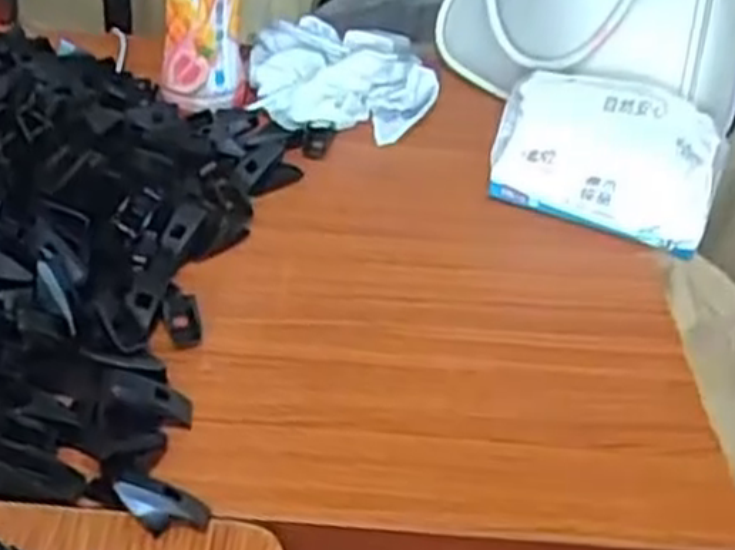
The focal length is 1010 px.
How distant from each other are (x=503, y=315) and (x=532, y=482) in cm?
12.2

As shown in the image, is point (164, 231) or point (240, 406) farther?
point (164, 231)

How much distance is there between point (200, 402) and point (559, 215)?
0.266m

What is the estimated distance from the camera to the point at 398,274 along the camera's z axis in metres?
0.581

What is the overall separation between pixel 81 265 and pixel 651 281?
0.320 meters

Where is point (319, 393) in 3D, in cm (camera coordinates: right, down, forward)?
(-2.4, 5.8, 49.6)

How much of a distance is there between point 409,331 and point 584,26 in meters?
0.273

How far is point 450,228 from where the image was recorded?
62.3cm

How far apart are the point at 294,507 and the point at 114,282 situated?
0.161 m

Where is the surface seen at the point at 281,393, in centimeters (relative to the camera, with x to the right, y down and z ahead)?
(-4.2, 5.8, 49.4)

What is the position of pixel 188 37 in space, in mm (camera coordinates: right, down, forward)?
(-123, -163, 683)

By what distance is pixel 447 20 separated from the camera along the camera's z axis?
29.94 inches

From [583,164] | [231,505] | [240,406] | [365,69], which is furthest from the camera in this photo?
[365,69]

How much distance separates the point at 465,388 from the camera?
50.7 cm

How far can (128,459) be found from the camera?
0.436m

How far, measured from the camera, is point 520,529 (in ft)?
1.441

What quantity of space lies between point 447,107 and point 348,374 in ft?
0.977

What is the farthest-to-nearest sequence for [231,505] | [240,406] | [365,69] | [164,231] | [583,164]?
[365,69]
[583,164]
[164,231]
[240,406]
[231,505]

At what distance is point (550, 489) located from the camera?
18.01 inches

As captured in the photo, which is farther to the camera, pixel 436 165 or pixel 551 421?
pixel 436 165

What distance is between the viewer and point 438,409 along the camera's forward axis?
49.3cm

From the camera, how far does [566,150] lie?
0.636m

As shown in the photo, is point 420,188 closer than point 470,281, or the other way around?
point 470,281
